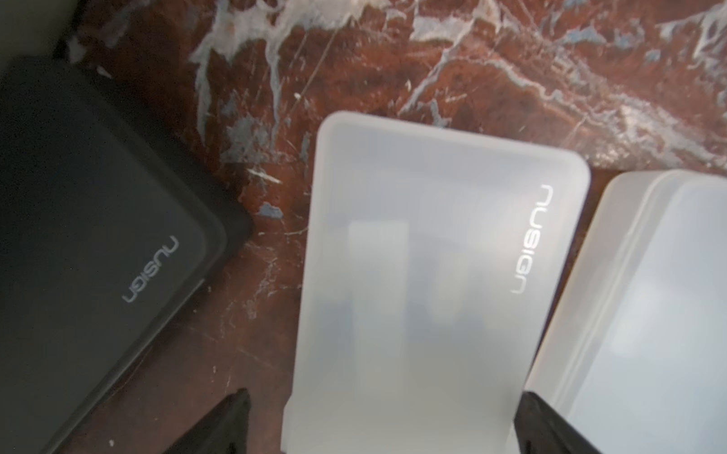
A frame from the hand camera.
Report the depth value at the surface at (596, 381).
8.4cm
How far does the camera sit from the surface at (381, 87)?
9.7cm
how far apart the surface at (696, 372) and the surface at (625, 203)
4.7cm
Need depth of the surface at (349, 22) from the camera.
9.5cm
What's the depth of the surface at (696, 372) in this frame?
7.7cm
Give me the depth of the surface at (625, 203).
8.7cm
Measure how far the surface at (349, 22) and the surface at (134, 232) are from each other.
8.6cm
